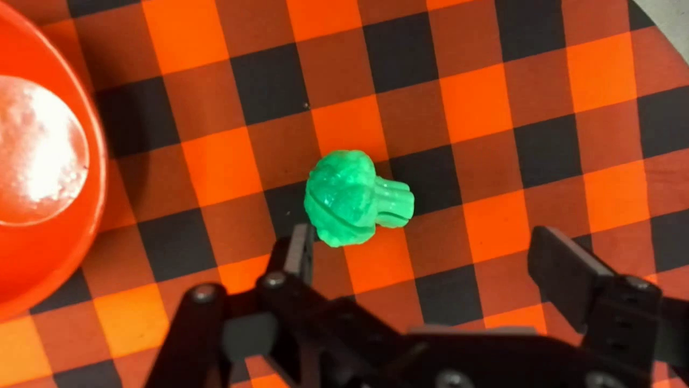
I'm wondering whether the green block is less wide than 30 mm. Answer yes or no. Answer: No
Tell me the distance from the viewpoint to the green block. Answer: 207 mm
